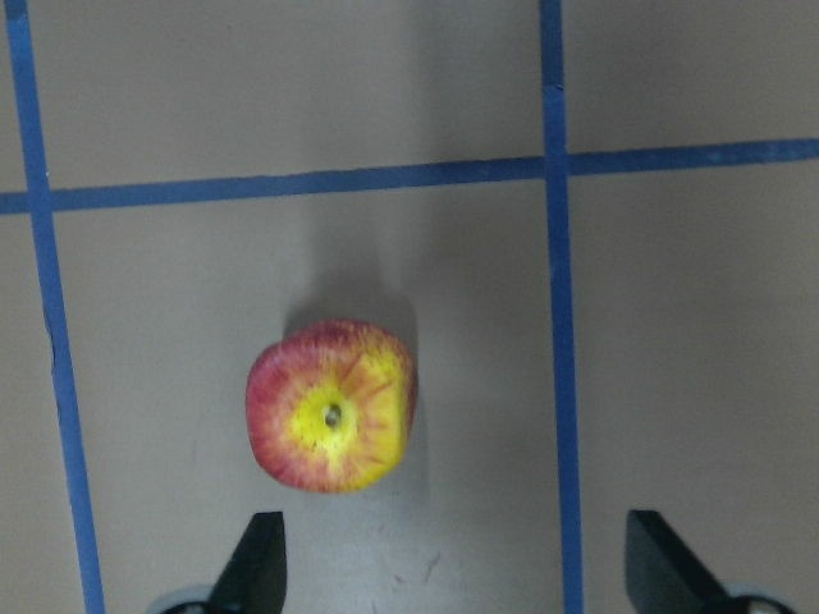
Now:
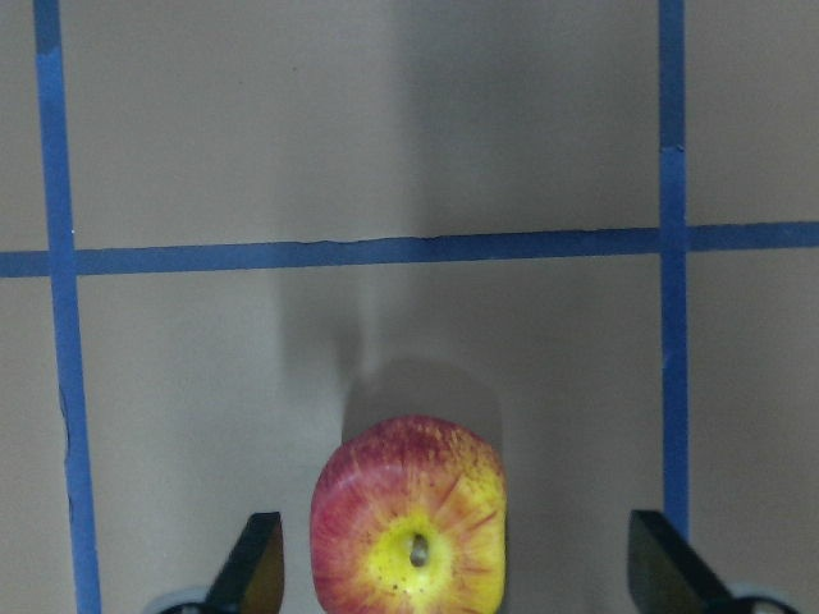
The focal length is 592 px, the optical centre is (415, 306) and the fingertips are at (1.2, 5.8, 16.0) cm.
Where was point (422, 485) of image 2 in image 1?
[331, 361]
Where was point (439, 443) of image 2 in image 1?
[350, 332]
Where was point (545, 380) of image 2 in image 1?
[451, 289]
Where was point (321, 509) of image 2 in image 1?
[253, 384]
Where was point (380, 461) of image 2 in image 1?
[299, 344]
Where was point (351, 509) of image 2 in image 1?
[276, 382]
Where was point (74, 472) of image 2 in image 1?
[60, 380]
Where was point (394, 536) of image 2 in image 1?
[313, 405]
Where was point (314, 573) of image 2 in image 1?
[249, 435]
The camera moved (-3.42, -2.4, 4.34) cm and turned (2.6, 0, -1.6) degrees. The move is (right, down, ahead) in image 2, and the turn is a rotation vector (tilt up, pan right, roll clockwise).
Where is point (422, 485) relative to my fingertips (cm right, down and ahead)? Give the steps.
In image 1: (331, 361)
Lens distortion: small
Without the rotation = (331, 361) rotated by (-2.6, 0, 1.6) degrees = (329, 386)
Shift in y = 386 − 485 = -99 px
Pixels from centre = 386 − 306 = 80 px
Depth = (focal length × move down − pixels from centre × move ahead) ÷ shift = (592 × (-2.4) − 80 × 4.34) ÷ (-99) = (-1420.8 − 347.2) ÷ (-99) = -1768 ÷ (-99) = 17.9 cm
Right of the camera = (x − centre x) × depth ÷ focal length = (422 − 415) × 17.9 ÷ 592 = 0.2 cm
Down from the camera = (y − centre y) × depth ÷ focal length = (485 − 306) × 17.9 ÷ 592 = 5.4 cm
From the fingertips = (right, down, depth) − fingertips = (0.2, 5.4, 17.9) − (1.2, 5.8, 16.0) = (-1.0, -0.4, 1.9) cm
Between the fingers? no
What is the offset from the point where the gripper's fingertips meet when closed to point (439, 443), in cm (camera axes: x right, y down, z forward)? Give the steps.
In image 1: (350, 332)
Lens distortion: small
Without the rotation = (350, 332) rotated by (-2.6, 0, 1.6) degrees = (349, 357)
Shift in x = 349 − 439 = -90 px
Pixels from centre = 349 − 415 = -66 px
Depth = (focal length × move right − pixels from centre × move ahead) ÷ shift = (592 × (-3.42) − (-66) × 4.34) ÷ (-90) = (-2024.64 − (-286.44)) ÷ (-90) = -1738.2 ÷ (-90) = 19.3 cm
Right of the camera = (x − centre x) × depth ÷ focal length = (439 − 415) × 19.3 ÷ 592 = 0.8 cm
Down from the camera = (y − centre y) × depth ÷ focal length = (443 − 306) × 19.3 ÷ 592 = 4.5 cm
From the fingertips = (right, down, depth) − fingertips = (0.8, 4.5, 19.3) − (1.2, 5.8, 16.0) = (-0.4, -1.3, 3.3) cm
Between the fingers? no
